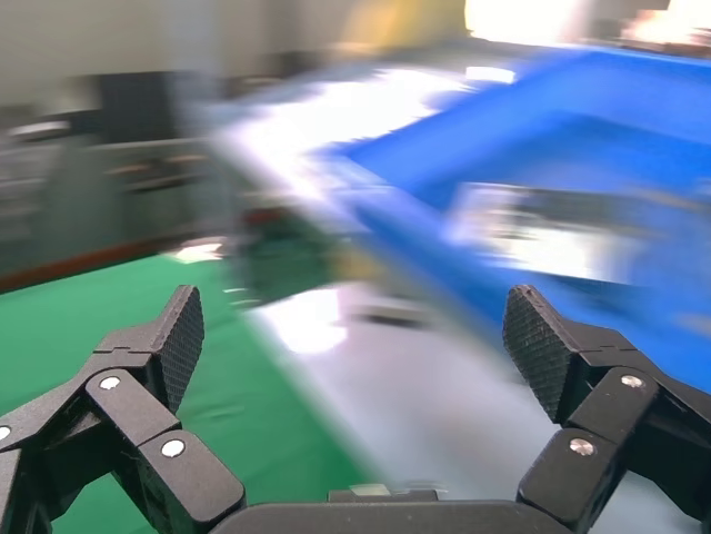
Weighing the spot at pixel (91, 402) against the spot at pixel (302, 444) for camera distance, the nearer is the spot at pixel (91, 402).
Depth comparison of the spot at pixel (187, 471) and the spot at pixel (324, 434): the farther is the spot at pixel (324, 434).
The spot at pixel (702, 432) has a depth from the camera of 93 mm.
